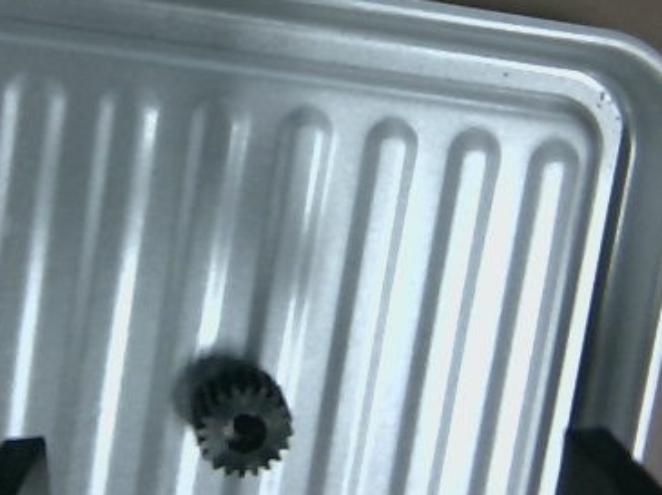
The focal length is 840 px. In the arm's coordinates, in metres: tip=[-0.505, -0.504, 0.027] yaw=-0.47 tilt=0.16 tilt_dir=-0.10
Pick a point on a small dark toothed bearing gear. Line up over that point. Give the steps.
Small dark toothed bearing gear: at (238, 414)
Where the gripper would land: (274, 405)
Error right in the image ≈ -0.008 m
Error up in the image ≈ -0.002 m
Image right, in the arm's axes = (cos(yaw), sin(yaw)) = (cos(-0.47), sin(-0.47)) = (0.892, -0.453)
Image up, in the arm's axes = (-sin(yaw), cos(yaw)) = (0.453, 0.892)
Move = error right × image right + error up × image up = -0.008 × (0.892, -0.453) + (-0.002) × (0.453, 0.892) = (-0.008, 0.002) m
New position = tip + move = (-0.505, -0.504) + (-0.008, 0.002) = (-0.513, -0.502) m
Distance to move = √((-0.008)² + 0.002²) = 0.008 m
Lined up before the move (within 0.02 m)? 0.008 < 0.02, so yes
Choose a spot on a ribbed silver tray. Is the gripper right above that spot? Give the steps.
Ribbed silver tray: at (253, 6)
Where the gripper would land: (274, 405)
Error right in the image ≈ -0.003 m
Error up in the image ≈ 0.087 m
Image right, in the arm's axes = (cos(yaw), sin(yaw)) = (cos(-0.47), sin(-0.47)) = (0.892, -0.453)
Image up, in the arm's axes = (-sin(yaw), cos(yaw)) = (0.453, 0.892)
Move = error right × image right + error up × image up = -0.003 × (0.892, -0.453) + 0.087 × (0.453, 0.892) = (0.037, 0.079) m
New position = tip + move = (-0.505, -0.504) + (0.037, 0.079) = (-0.468, -0.425) m
Distance to move = √(0.037² + 0.079²) = 0.087 m
Lined up (within 0.02 m)? 0.087 ≥ 0.02, so no
